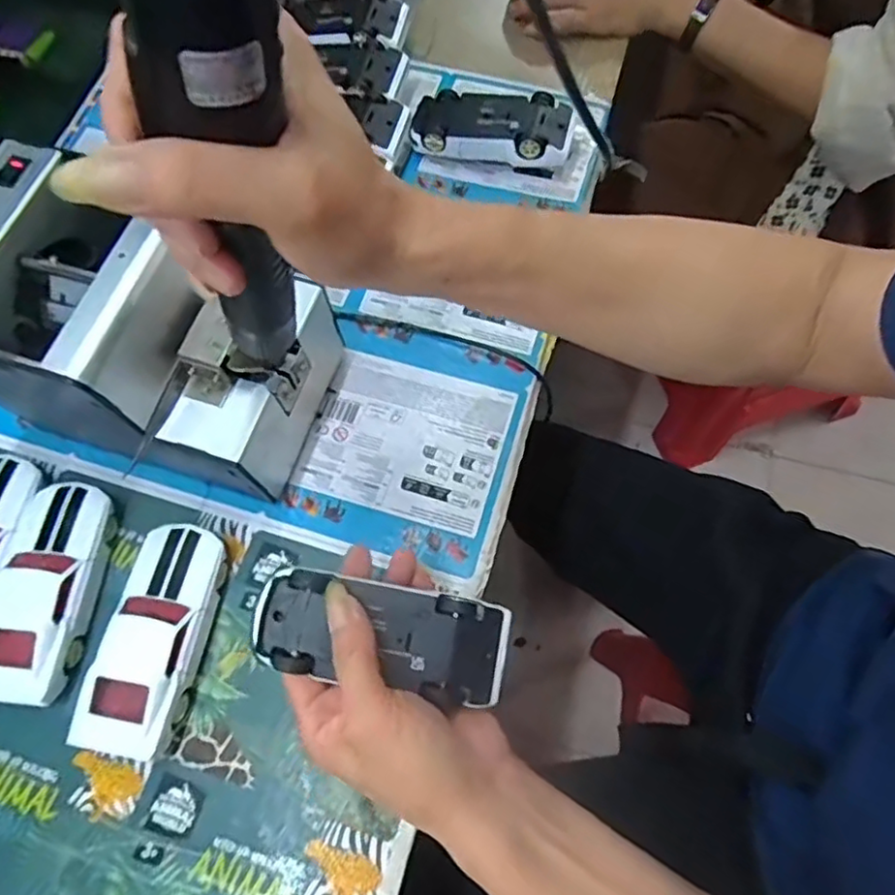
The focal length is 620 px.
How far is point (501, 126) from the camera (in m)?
0.48
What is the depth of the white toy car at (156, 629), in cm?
37.0
